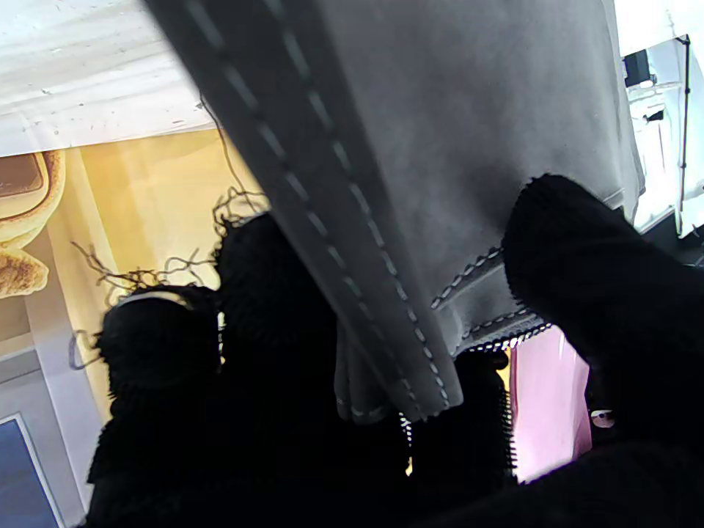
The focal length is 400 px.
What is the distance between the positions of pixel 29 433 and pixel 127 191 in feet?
0.897

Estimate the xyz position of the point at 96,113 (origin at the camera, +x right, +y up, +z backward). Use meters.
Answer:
(-0.232, 0.137, -0.357)

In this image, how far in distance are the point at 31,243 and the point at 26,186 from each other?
6.3 centimetres

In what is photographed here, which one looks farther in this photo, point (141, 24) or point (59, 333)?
point (59, 333)

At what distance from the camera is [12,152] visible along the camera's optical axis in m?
0.402

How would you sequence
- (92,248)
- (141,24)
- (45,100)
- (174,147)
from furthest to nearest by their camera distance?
(174,147) > (92,248) > (45,100) > (141,24)

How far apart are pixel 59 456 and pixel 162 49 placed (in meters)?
0.411

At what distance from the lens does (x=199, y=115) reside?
1.479ft

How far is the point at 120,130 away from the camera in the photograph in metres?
0.427

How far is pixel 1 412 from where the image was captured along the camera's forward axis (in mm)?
383

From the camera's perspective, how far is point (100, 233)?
0.444m

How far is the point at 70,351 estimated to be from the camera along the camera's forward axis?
0.415 meters

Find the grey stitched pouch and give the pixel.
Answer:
[435, 147]

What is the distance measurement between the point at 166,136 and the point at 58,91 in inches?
8.45

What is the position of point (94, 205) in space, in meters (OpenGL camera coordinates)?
(-0.292, 0.066, -0.447)

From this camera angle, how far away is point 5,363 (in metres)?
0.386

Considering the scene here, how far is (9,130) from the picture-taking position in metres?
0.337

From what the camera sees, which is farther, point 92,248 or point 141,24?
point 92,248
